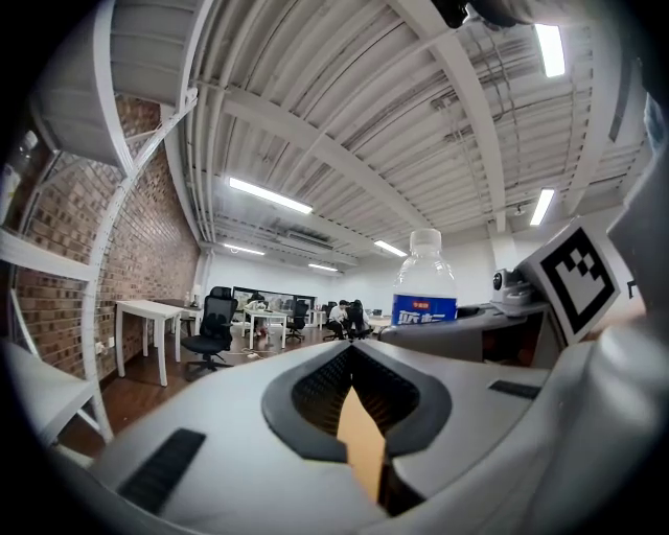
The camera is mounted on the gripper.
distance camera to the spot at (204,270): 3.4 m
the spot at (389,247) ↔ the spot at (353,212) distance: 1.0 m
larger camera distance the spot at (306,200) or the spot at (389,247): the spot at (389,247)
